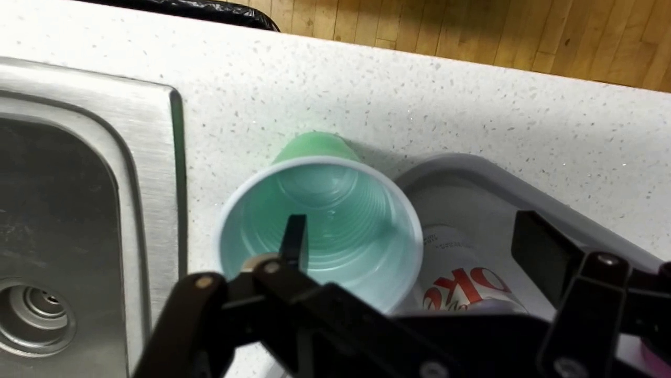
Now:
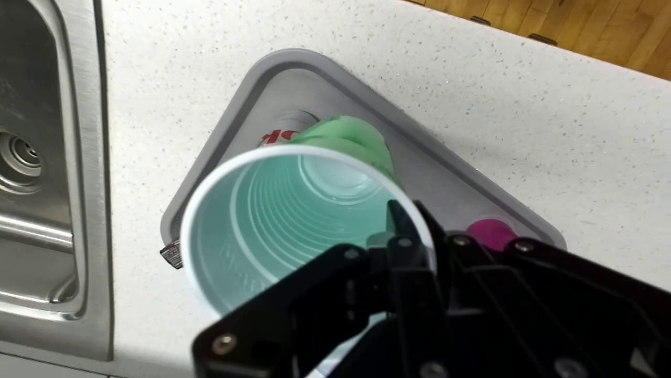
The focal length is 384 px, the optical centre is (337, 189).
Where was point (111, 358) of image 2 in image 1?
out of view
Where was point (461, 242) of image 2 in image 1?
on the gripper
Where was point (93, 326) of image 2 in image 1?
out of view
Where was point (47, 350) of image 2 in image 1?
out of view
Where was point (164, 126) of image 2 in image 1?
hidden
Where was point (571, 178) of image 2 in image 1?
out of view
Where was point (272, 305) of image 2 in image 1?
on the gripper
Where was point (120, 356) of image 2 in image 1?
out of view
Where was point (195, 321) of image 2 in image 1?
out of view
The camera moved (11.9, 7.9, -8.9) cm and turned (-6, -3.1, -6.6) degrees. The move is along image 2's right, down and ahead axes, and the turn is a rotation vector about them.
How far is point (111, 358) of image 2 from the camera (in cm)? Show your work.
In image 1: out of view, so can't triangulate
Depth by eye ≈ 59.9 cm
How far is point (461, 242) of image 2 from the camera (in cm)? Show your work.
In image 1: it moves with the camera, so can't triangulate
Depth by eye ≈ 12.7 cm
